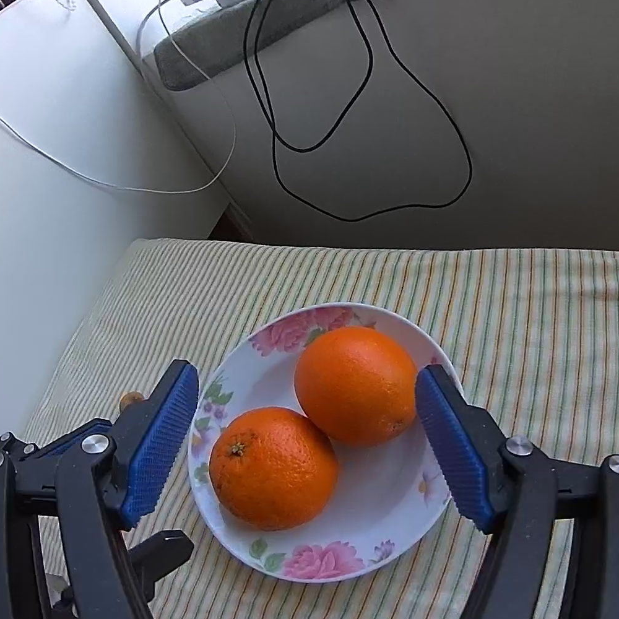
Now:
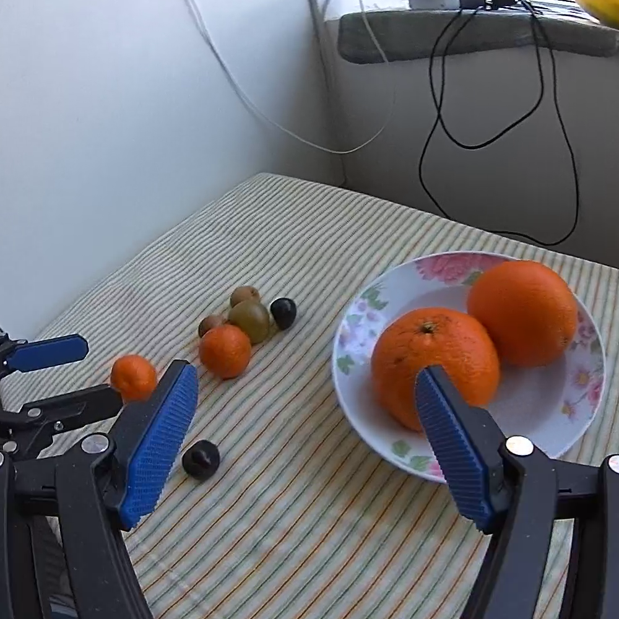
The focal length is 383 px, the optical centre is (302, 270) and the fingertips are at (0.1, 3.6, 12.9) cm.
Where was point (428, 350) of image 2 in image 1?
[237, 476]
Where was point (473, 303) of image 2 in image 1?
[298, 389]
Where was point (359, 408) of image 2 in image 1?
[217, 515]
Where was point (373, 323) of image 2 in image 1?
[220, 422]
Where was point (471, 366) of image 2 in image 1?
[281, 486]
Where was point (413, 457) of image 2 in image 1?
[269, 555]
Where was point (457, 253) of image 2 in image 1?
[293, 312]
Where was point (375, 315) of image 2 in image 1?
[223, 411]
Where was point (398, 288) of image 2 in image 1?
[240, 374]
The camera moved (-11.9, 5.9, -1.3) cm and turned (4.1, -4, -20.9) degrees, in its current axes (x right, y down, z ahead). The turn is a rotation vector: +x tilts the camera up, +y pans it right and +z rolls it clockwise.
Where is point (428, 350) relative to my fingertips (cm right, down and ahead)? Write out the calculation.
In image 1: (237, 476)
Lens distortion: too large to triangulate
Depth: about 17.5 cm
Right of the camera: about 6.1 cm
Down from the camera: about 3.8 cm
From the fingertips = (right, down, depth) - fingertips = (6.1, 3.8, 17.5) - (0.1, 3.6, 12.9) = (6.0, 0.2, 4.6) cm
Would closing now pinch that exact spot? no
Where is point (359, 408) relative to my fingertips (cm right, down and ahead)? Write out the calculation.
In image 1: (217, 515)
Lens distortion: too large to triangulate
Depth: about 19.8 cm
Right of the camera: about 3.1 cm
Down from the camera: about 7.5 cm
From the fingertips = (right, down, depth) - fingertips = (3.1, 7.5, 19.8) - (0.1, 3.6, 12.9) = (3.0, 3.9, 6.9) cm
Would closing now pinch that exact spot? no
